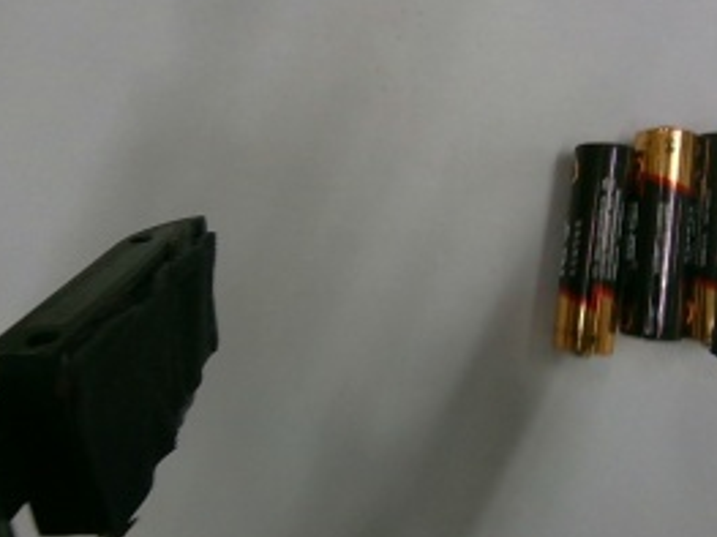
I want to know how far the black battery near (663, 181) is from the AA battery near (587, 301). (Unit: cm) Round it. around 3 cm
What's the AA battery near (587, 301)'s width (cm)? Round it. around 1 cm
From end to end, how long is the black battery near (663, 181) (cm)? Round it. around 5 cm
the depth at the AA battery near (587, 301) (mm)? around 138 mm
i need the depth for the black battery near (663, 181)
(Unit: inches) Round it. around 5 in
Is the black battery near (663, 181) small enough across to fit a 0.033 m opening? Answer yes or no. yes
